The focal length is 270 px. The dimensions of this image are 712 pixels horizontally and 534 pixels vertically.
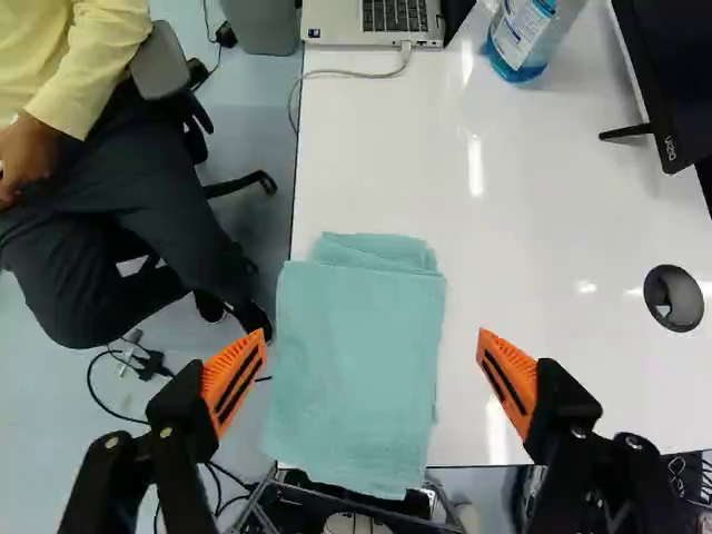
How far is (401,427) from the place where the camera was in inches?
11.12

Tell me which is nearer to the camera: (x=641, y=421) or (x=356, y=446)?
(x=356, y=446)

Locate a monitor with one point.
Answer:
(672, 72)

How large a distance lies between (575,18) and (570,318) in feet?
1.233

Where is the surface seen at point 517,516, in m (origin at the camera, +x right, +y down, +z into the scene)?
(0.541, 0.854, 0.926)

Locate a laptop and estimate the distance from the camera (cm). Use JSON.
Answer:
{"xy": [389, 17], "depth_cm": 41.1}

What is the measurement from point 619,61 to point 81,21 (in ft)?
2.670

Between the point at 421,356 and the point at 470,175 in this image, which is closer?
the point at 421,356

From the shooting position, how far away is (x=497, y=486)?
3.117 ft

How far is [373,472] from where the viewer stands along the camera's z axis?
271mm

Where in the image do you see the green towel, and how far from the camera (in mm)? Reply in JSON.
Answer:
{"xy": [356, 362], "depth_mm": 297}

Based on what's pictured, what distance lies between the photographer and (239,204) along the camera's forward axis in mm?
1171

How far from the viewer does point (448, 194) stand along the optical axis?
14.23 inches

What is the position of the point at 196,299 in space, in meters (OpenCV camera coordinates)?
(-0.658, 0.086, 1.024)

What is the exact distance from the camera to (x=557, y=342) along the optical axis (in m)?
0.322

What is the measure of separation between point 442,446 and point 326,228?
0.291 meters

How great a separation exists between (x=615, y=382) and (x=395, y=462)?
0.281 m

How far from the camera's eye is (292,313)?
308mm

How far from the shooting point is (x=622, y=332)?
1.072ft

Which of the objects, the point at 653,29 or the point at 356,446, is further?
the point at 653,29
